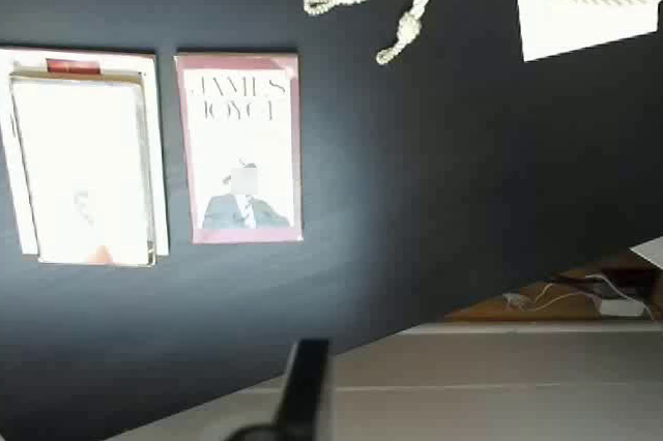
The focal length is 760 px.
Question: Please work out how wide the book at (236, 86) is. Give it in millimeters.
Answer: 106 millimeters

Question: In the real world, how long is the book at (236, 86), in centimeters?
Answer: 18.4 centimeters

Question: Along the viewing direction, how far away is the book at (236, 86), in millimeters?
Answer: 686 millimeters

